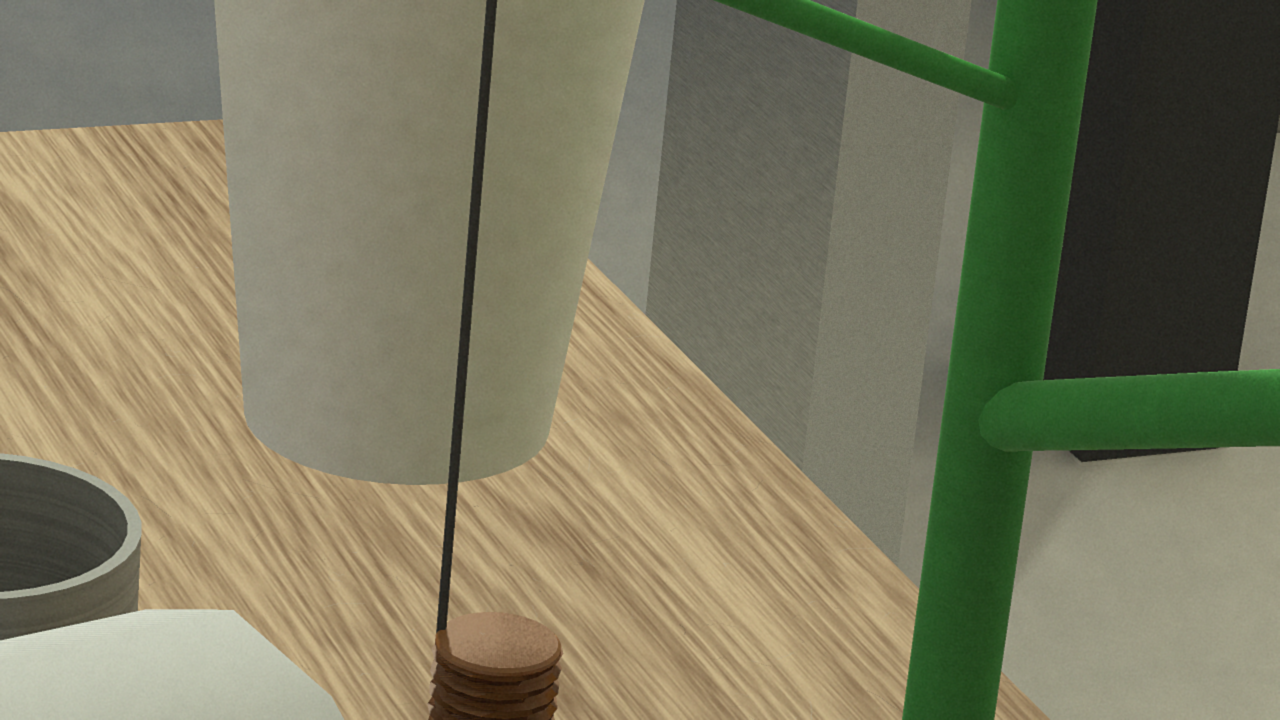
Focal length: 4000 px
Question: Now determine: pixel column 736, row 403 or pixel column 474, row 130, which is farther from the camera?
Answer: pixel column 736, row 403

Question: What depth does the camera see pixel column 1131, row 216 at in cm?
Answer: approx. 270.2 centimetres

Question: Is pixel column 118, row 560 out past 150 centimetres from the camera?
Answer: no

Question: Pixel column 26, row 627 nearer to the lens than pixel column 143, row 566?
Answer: yes

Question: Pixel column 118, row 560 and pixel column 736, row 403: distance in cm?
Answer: approx. 145.3 centimetres

